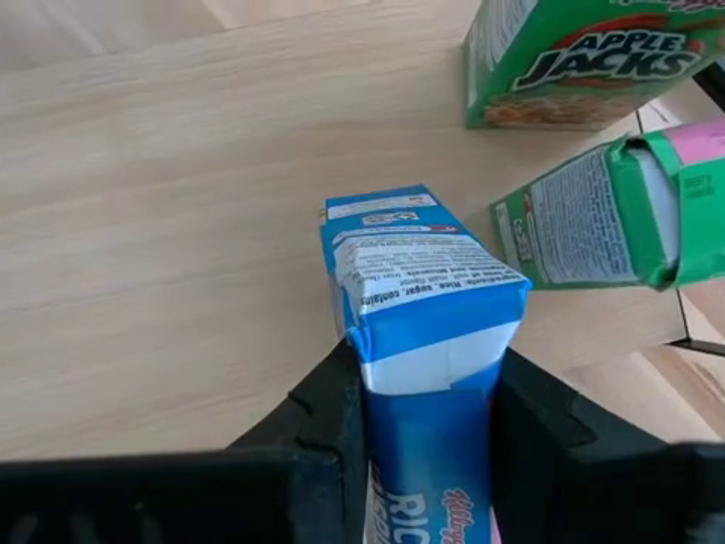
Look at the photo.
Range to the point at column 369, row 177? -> 23.3 centimetres
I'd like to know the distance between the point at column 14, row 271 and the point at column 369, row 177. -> 16.5 centimetres
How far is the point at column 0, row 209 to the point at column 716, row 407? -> 39.2 centimetres
